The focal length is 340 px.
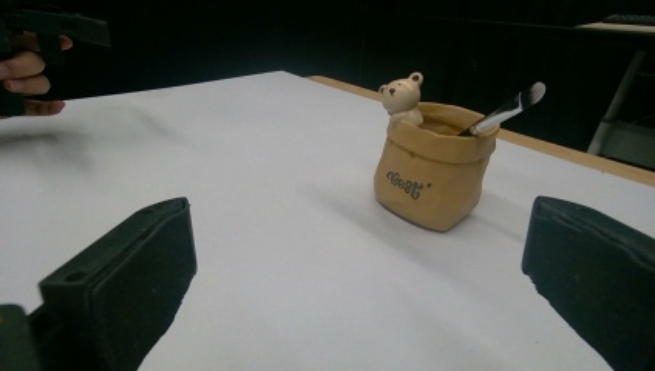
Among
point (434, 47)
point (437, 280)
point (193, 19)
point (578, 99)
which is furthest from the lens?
point (578, 99)

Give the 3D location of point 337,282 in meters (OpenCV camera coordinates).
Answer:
(0.007, 0.061, 0.212)

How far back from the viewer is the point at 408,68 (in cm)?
155.4

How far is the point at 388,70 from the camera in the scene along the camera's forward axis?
158.1cm

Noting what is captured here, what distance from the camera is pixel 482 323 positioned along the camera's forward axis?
0.615 feet

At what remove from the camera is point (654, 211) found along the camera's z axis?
29.5 cm

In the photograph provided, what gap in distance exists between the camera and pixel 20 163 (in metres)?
0.338

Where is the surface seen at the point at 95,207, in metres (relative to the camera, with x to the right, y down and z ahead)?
(-0.190, 0.019, 0.274)

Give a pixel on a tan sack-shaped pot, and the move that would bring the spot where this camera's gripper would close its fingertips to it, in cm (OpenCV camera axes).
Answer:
(434,169), offset (6.5, -1.8, 11.9)

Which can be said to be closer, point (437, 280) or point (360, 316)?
point (360, 316)

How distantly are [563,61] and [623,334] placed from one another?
205.4 cm

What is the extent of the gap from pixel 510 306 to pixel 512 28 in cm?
110.7

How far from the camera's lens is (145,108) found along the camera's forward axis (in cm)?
49.5

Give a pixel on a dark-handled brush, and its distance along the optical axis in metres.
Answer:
(507, 108), 0.187 metres

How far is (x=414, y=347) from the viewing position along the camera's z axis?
174 mm

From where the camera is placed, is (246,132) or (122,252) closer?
(122,252)

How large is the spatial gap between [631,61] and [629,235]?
168.7 centimetres

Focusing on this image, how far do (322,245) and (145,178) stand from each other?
0.191 meters

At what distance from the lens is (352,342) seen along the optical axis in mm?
175
